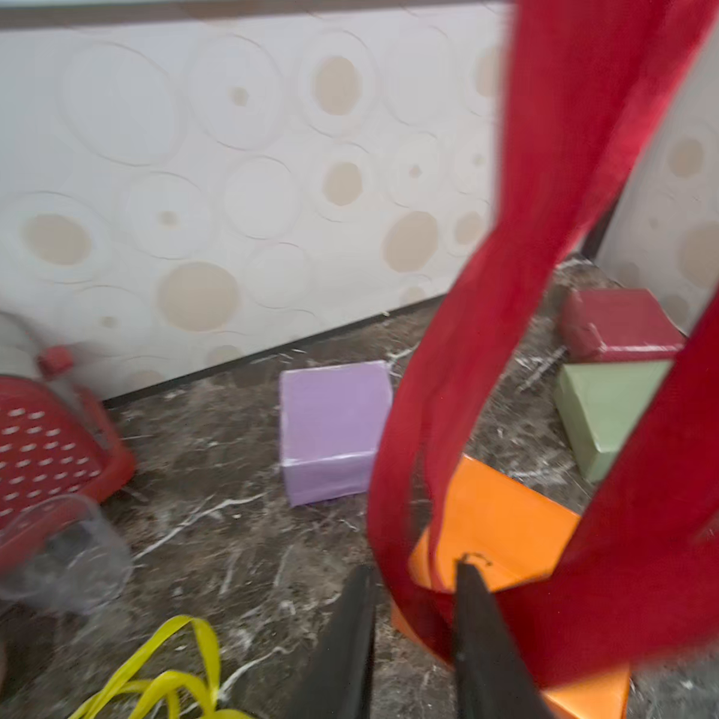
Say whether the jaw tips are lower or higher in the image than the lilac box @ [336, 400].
lower
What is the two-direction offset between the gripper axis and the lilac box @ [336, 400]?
left 90 mm, then down 169 mm
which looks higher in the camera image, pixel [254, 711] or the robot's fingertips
the robot's fingertips
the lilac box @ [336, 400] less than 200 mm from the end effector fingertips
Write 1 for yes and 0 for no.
0
